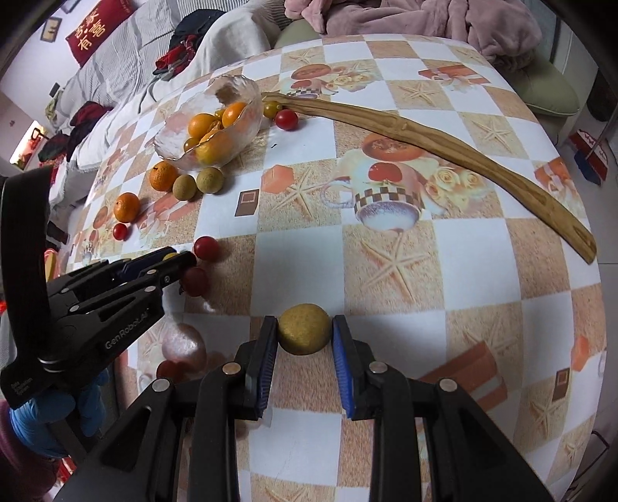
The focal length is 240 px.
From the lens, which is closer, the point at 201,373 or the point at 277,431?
the point at 277,431

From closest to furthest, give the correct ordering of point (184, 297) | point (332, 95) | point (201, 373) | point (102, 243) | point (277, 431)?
point (277, 431), point (201, 373), point (184, 297), point (332, 95), point (102, 243)

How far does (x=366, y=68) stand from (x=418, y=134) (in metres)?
0.15

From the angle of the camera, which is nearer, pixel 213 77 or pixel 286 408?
pixel 286 408

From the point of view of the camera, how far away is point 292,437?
0.13 meters

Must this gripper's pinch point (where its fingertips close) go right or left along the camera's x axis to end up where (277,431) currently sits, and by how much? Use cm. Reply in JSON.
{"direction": "left", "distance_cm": 1.9}

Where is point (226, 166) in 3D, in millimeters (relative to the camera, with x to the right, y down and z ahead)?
(-78, -98, 217)

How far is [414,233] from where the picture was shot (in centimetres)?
15.0

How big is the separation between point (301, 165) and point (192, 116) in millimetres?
170

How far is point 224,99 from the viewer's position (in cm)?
23.5

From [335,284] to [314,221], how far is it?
0.160 ft

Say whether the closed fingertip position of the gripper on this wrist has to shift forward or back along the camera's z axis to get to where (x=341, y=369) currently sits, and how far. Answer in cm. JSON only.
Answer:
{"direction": "back", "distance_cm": 4.5}

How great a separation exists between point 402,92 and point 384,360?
258 mm

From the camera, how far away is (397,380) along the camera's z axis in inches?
2.66

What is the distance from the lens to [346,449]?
0.389 feet

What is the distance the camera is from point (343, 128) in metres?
0.19

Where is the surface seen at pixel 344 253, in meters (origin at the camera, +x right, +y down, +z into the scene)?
(0.028, -0.007, 0.159)

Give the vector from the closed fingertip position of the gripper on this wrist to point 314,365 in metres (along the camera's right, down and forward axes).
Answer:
(0.006, 0.029, 0.013)

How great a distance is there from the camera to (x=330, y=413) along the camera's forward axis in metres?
0.13

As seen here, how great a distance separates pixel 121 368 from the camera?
0.608 feet

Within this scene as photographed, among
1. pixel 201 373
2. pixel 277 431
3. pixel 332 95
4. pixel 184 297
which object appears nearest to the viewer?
pixel 277 431

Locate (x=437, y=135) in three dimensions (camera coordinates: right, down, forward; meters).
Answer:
(0.113, -0.108, 0.156)

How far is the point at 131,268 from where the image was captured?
0.496ft

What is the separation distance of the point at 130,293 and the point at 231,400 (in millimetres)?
96

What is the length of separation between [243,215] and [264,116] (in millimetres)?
121

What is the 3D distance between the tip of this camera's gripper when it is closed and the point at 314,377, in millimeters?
39

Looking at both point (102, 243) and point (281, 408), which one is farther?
point (102, 243)
